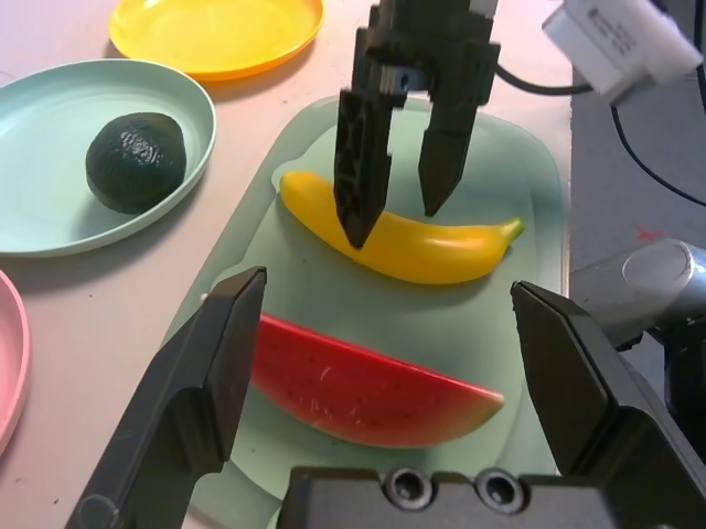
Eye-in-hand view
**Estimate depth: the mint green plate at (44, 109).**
The depth is 33.9 cm.

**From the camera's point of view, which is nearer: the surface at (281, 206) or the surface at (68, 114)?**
That would be the surface at (281, 206).

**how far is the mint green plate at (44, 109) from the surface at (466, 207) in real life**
Best guess: 33.1 cm.

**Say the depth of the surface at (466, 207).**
Somewhere near 29.4 cm.

